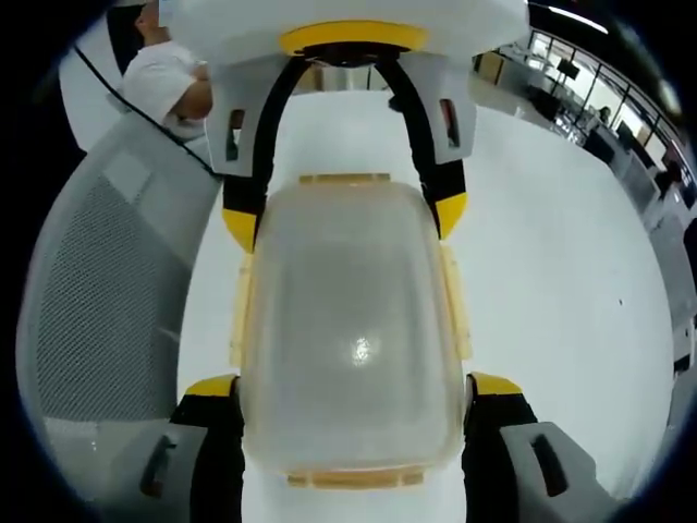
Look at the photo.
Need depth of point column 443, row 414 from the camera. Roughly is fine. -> Roughly 0.08 m from the viewpoint.
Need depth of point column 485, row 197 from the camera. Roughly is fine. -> Roughly 0.25 m from the viewpoint.
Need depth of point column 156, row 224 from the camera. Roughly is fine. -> Roughly 0.18 m from the viewpoint.
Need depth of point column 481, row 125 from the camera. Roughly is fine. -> Roughly 0.34 m from the viewpoint.
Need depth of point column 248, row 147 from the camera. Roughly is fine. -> Roughly 0.09 m from the viewpoint.
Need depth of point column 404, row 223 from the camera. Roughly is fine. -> Roughly 0.12 m from the viewpoint.
